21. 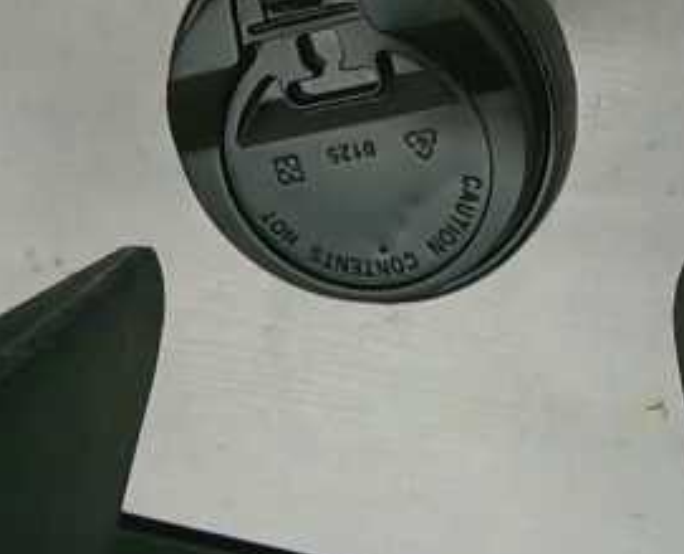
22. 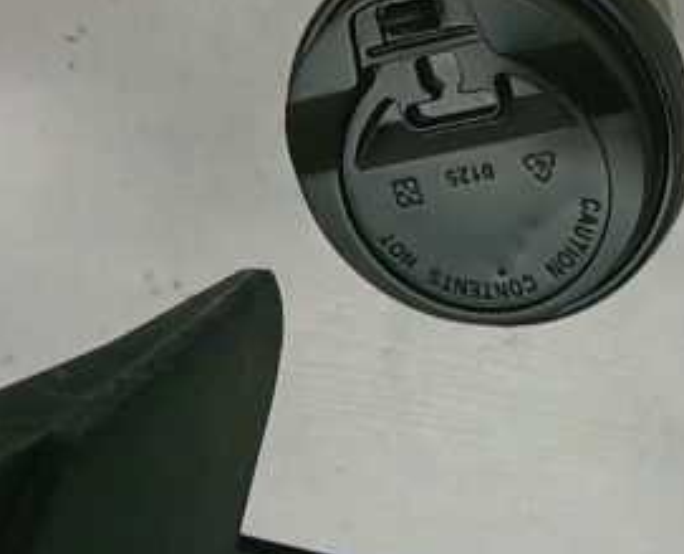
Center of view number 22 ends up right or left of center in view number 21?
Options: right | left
left
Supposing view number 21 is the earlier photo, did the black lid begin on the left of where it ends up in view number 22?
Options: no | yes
yes
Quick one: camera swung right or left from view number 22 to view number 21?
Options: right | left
right
